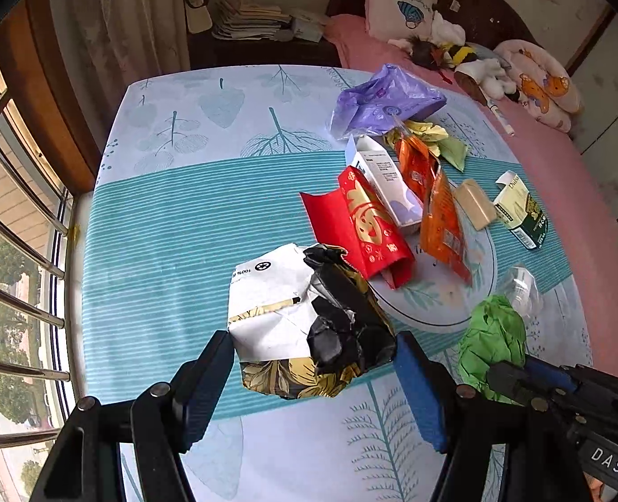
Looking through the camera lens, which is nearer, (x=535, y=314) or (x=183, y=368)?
(x=183, y=368)

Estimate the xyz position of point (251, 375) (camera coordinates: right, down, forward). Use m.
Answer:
(-0.025, 0.054, 0.109)

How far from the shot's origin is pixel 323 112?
324mm

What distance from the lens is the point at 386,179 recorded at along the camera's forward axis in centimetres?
24.6

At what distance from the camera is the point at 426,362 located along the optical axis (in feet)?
0.284

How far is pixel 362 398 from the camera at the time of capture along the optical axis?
191 mm

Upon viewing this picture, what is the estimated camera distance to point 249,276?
0.126m

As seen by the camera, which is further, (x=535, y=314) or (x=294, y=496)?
(x=535, y=314)

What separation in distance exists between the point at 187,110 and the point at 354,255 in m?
0.267

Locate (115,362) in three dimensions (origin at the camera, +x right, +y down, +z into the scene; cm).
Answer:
(-15.4, 8.5, 16.4)

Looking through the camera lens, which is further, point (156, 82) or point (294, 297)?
point (156, 82)

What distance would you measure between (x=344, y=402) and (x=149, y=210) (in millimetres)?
237

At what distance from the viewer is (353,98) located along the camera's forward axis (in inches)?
11.03

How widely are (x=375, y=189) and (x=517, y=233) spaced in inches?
9.17

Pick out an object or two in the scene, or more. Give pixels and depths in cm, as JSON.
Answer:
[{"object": "white carton", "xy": [384, 181], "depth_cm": 24.4}, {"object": "purple bag", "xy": [382, 102], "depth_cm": 28.8}, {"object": "red envelope", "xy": [363, 226], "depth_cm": 21.5}, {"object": "leaf-print tablecloth", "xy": [153, 231], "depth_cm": 21.6}]

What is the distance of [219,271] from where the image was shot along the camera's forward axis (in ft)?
0.701

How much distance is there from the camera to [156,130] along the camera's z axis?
0.266m

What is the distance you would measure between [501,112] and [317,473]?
3.989ft
